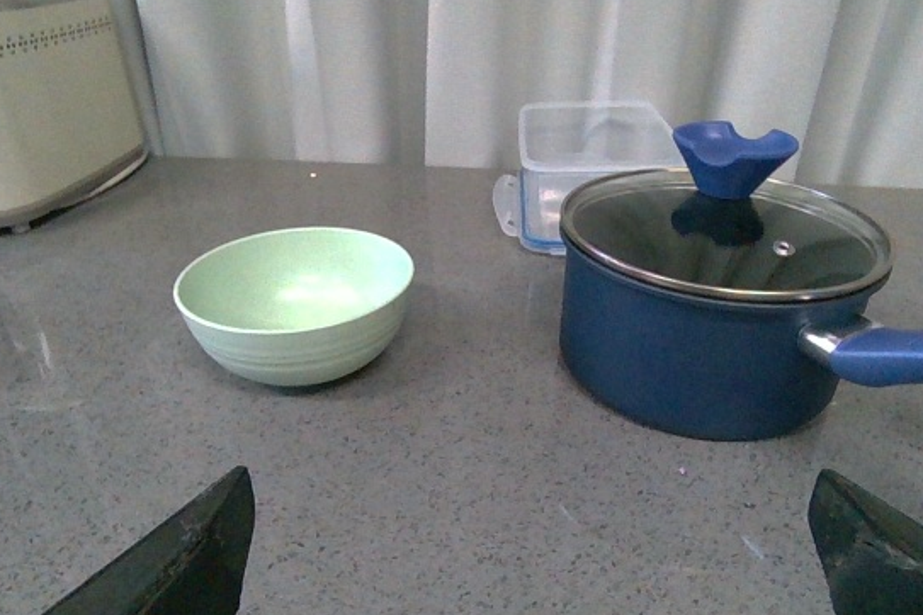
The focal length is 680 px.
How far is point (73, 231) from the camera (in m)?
0.59
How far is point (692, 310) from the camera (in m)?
0.31
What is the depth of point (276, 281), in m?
0.44
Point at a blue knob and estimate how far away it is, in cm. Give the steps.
Position in the image: (728, 163)
Edge pixels: (685, 159), (786, 159)
Span in pixels = 786 − 685 = 101 px
Physical span ≈ 4.7 cm
Depth = focal length × physical span ÷ span in pixels = 680 × 4.7 ÷ 101 = 31.6 cm
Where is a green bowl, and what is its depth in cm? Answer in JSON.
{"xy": [289, 308], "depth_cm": 44.0}
